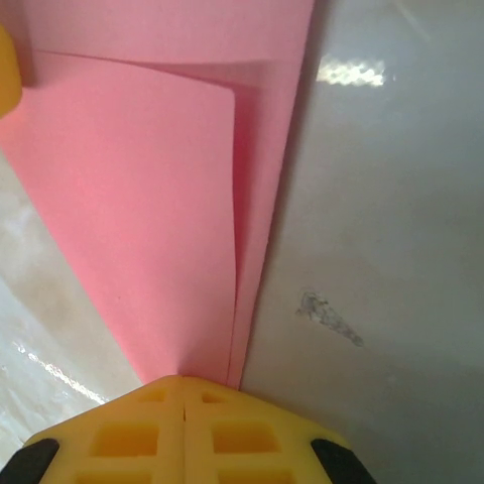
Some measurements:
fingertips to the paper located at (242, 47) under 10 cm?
yes
